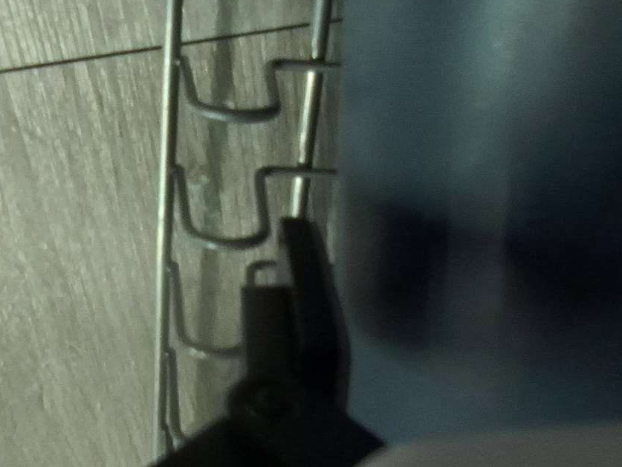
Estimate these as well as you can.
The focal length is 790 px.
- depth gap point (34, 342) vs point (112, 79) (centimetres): 3.0
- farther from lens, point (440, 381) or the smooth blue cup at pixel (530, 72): point (440, 381)
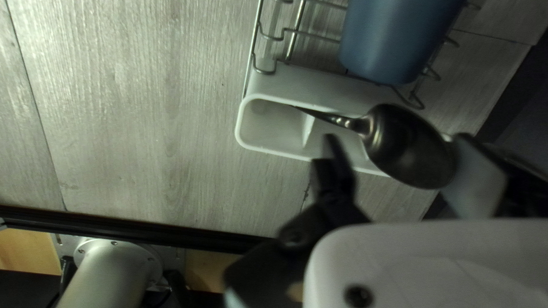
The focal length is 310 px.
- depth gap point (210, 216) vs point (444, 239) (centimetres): 33.4
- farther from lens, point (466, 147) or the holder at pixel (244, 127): holder at pixel (244, 127)
